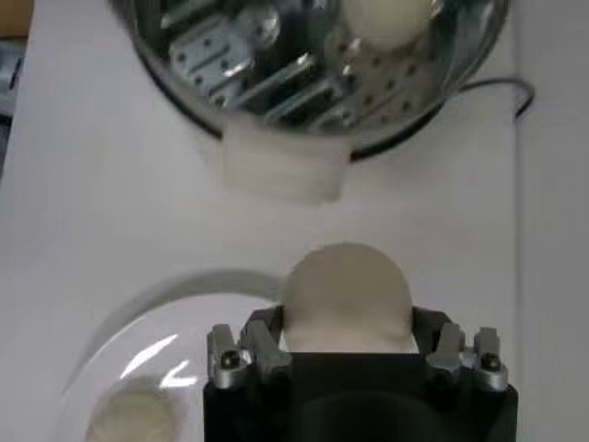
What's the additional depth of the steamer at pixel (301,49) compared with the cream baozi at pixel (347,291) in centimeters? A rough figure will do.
11 centimeters
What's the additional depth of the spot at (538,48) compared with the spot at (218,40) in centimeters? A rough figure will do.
15 centimeters
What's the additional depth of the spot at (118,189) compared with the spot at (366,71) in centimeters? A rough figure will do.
12 centimeters
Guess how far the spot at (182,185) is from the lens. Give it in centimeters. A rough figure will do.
46 centimeters
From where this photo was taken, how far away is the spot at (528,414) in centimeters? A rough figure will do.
43 centimeters
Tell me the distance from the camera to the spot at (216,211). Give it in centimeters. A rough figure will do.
45 centimeters
